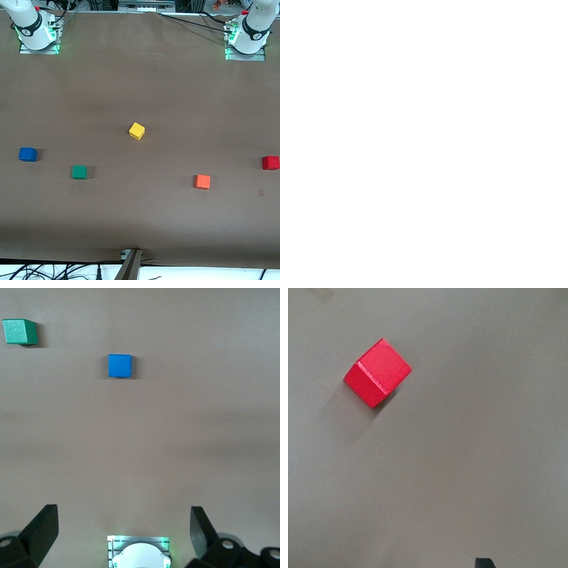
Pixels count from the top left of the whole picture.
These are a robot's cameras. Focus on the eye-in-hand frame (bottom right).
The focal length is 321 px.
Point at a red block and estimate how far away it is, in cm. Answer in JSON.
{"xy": [377, 372], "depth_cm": 34.2}
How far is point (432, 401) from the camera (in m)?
0.43
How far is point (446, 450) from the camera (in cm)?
42.2
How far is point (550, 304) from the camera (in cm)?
59.9
